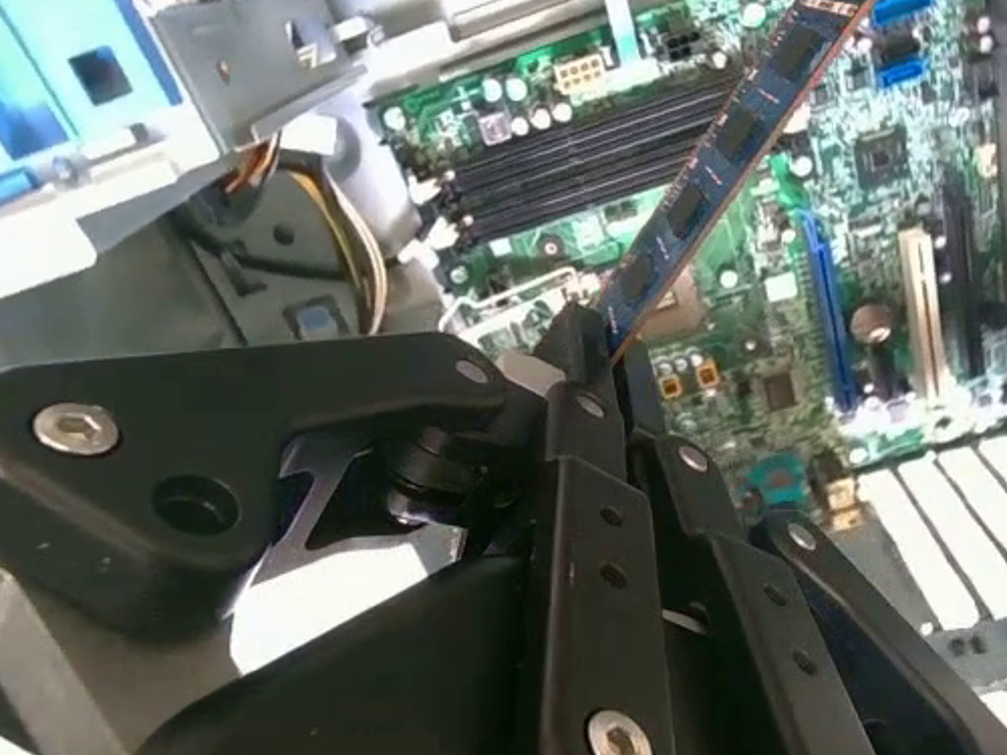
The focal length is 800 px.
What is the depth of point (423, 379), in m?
0.104
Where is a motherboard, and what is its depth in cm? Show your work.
Position in the image: (830, 341)
Edges: (673, 4), (837, 527)
Size in pixels = sqrt((837 - 673)**2 + (527 - 4)**2) = 548 px
True size ~ 25.1 cm
Depth = focal length * true size / size in pixels = 800 * 25.1 / 548 = 36.6 cm
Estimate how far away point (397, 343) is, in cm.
10.8
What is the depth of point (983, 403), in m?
0.397
